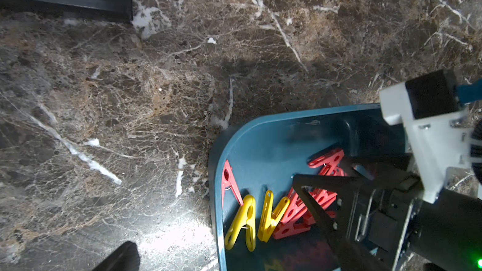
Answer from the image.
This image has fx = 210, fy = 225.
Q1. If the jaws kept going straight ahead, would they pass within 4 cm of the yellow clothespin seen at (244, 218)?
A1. Nope

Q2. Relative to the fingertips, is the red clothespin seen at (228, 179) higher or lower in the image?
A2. Higher

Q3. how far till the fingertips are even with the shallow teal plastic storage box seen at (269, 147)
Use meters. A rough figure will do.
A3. Around 0.15 m

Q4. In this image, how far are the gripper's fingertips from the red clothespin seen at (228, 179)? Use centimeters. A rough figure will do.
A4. Around 12 cm

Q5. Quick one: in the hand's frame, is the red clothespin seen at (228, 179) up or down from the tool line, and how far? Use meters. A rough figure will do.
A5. Down 0.05 m

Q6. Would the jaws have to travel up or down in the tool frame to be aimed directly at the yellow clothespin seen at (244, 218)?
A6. Down

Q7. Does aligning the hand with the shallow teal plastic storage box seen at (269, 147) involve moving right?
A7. Yep

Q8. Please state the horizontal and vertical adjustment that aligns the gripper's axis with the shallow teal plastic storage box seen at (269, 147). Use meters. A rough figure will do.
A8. Right 0.04 m and down 0.04 m

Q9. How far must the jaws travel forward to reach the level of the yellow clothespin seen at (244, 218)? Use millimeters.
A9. Around 101 mm

